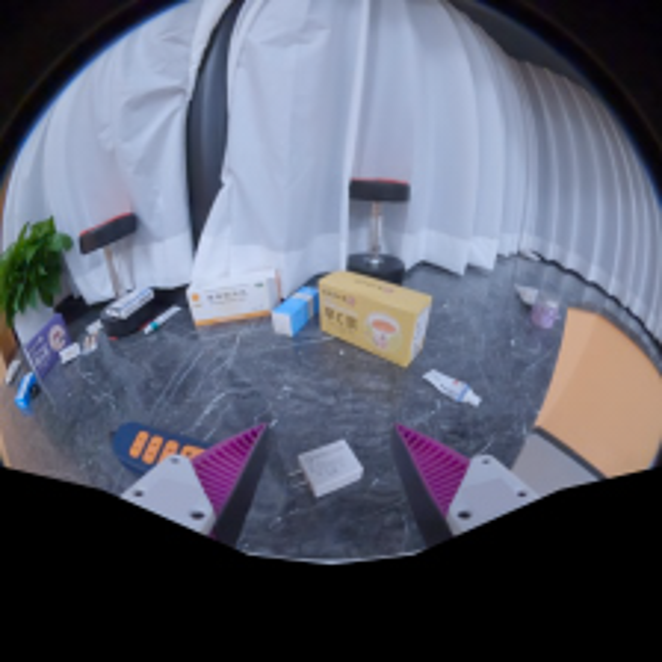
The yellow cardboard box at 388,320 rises 4 inches from the work surface.
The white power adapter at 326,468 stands 1 inch high.
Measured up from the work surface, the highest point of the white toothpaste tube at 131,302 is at 3 inches.
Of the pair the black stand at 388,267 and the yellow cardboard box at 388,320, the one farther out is the black stand.
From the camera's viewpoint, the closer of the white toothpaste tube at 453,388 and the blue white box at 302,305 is the white toothpaste tube.
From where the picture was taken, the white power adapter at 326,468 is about 9 inches away.
